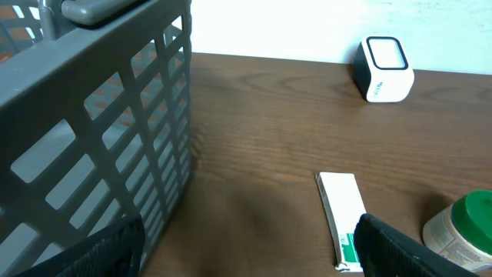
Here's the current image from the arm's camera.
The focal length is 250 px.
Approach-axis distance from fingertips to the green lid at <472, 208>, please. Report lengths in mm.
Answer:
Roughly 129 millimeters.
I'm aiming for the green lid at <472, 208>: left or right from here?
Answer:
Right.
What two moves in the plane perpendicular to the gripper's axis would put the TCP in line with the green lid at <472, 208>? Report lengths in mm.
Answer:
Right: 234 millimeters, then down: 106 millimeters.
